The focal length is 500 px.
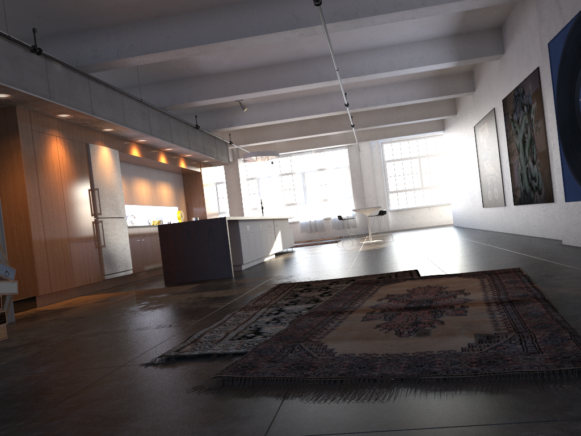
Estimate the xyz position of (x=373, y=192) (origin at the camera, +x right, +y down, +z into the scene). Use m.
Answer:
(2.59, -1.55, 21.10)

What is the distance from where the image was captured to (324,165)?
21588 millimetres

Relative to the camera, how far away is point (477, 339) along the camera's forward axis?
96.4 inches

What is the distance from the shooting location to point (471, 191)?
14403mm

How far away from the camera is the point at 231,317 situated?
3994mm

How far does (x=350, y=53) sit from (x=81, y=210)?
18.9 feet

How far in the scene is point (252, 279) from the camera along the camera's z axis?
7.17m

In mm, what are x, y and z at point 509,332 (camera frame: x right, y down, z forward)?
(1001, 527, 2547)

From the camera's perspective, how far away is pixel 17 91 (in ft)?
20.2

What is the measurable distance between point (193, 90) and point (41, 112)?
371 centimetres

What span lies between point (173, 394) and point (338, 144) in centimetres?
1690

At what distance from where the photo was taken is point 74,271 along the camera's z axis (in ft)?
24.8

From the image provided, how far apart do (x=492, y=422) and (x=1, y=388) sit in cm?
255

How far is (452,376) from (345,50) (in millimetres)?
8771

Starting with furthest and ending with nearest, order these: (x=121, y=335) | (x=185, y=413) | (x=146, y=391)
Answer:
(x=121, y=335), (x=146, y=391), (x=185, y=413)

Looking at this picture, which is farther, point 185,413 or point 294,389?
point 294,389

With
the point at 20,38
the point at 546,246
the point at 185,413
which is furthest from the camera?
the point at 20,38

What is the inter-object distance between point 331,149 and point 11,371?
19.0m

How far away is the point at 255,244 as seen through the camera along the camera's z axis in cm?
1010

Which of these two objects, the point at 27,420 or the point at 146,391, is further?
the point at 146,391

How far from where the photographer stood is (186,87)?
408 inches

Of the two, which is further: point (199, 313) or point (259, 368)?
point (199, 313)

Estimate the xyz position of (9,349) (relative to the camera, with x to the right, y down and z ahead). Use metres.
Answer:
(-2.34, 0.93, 3.88)
